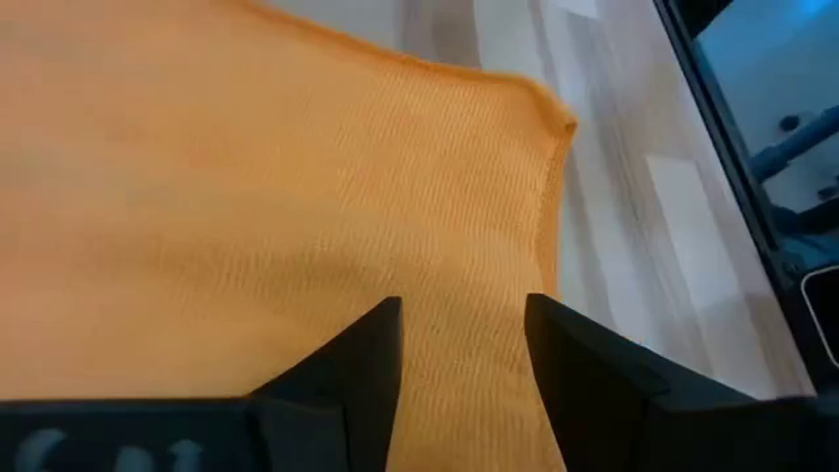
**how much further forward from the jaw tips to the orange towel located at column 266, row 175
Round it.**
5 cm or so.

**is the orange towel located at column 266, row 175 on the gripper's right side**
No

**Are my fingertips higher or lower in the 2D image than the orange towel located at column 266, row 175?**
In the 2D image, the fingertips appear lower than the orange towel located at column 266, row 175.

